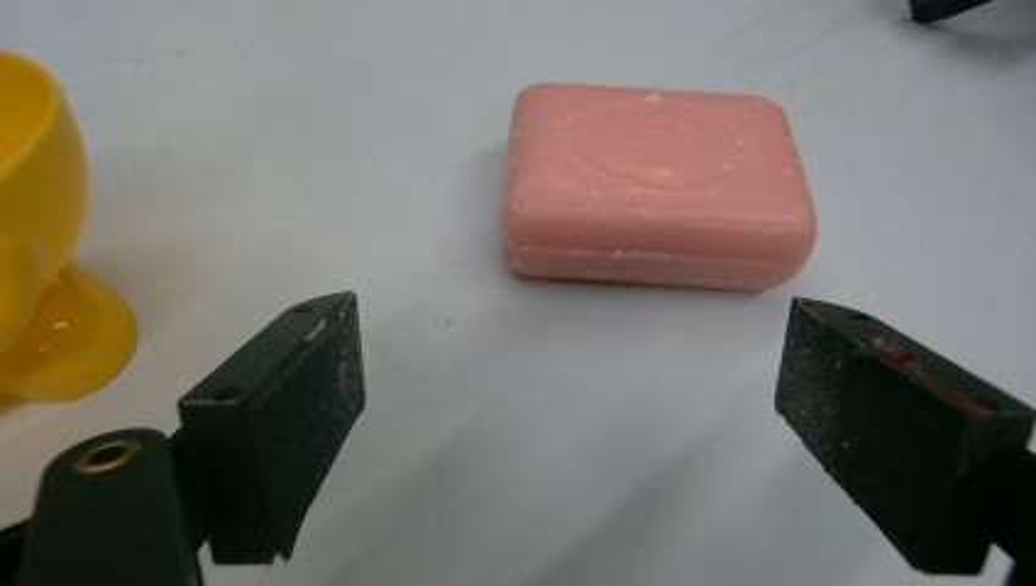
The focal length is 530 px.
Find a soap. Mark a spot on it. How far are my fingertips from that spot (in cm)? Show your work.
Where the fingertips would meet: pixel (563, 328), depth: about 11.4 cm
Soap: pixel (660, 184), depth: about 12.7 cm
Forward = object depth - fingertip depth = 12.7 - 11.4 = 1.3 cm
Right of the fingertips: about 2.4 cm
Down from the fingertips: about -3.4 cm
Total distance = sqrt(forward^2 + right^2 + down^2) = sqrt(1.3^2 + 2.4^2 + (-3.4)^2) = 4.4 cm
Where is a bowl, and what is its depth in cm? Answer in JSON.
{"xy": [37, 245], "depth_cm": 9.5}
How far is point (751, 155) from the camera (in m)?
0.132
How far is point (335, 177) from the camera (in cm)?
16.3
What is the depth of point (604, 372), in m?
0.131
